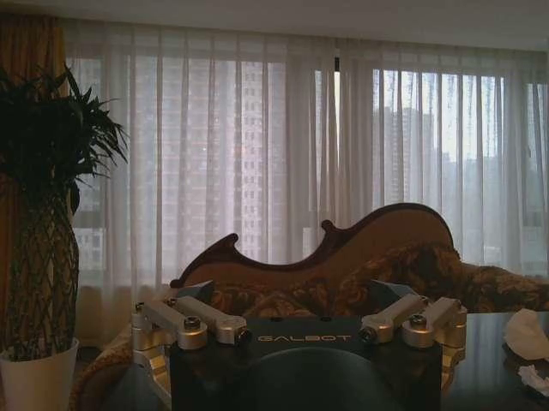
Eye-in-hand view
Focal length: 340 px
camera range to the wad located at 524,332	57 centimeters
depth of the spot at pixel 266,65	259 centimeters
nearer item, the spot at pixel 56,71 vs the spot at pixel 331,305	the spot at pixel 331,305
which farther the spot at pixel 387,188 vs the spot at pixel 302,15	the spot at pixel 387,188
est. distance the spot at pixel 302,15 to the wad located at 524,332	218 centimeters
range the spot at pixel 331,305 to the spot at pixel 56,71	233 centimeters
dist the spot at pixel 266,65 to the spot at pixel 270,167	79 centimeters
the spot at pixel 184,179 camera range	251 centimeters
